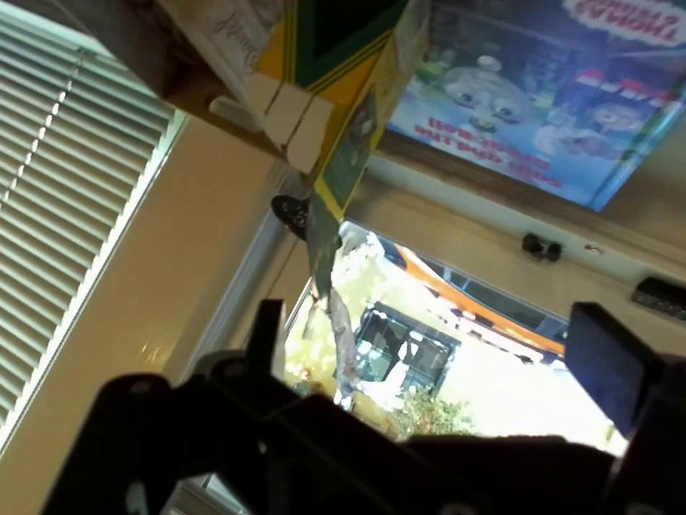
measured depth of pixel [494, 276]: 0.575 metres
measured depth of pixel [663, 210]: 0.470 metres
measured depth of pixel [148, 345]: 0.581 metres
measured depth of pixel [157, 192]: 0.620 metres
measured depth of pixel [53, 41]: 0.727 metres
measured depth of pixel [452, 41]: 0.317 metres
